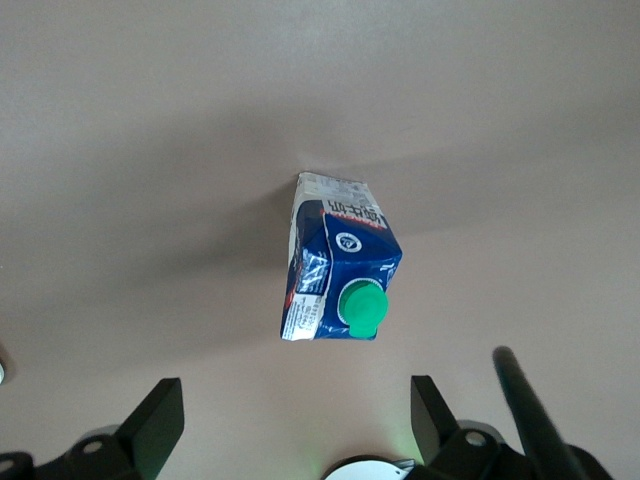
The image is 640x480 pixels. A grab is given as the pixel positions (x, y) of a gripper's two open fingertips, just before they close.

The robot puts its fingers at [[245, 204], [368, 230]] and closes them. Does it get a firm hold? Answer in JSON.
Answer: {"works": false, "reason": "slips"}

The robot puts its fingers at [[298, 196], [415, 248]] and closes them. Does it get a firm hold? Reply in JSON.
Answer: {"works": false, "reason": "slips"}

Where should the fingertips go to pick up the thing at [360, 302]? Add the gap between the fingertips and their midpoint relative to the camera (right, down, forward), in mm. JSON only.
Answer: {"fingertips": [[276, 282], [403, 273]], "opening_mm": 88, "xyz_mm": [13, 25, 267]}

